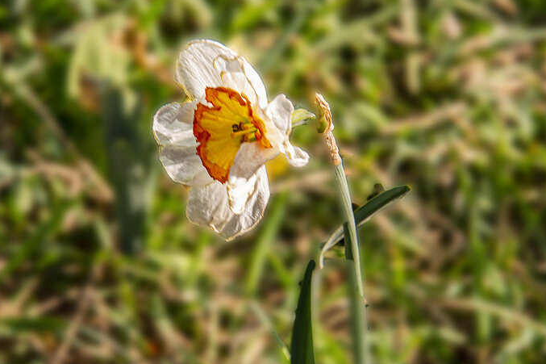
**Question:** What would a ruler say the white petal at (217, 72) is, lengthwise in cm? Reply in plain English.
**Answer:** My estimate is 3.1 cm.

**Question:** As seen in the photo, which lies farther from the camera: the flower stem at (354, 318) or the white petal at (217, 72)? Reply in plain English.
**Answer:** The flower stem lies farther out.

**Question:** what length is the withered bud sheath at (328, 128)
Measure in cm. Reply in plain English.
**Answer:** My estimate is 2.4 cm.

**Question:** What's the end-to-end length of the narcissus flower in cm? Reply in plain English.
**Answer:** That's around 6.9 cm.

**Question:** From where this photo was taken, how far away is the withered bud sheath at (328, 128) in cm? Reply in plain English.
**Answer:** Estimated at 44.1 cm.

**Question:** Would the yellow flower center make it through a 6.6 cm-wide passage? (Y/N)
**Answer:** Y

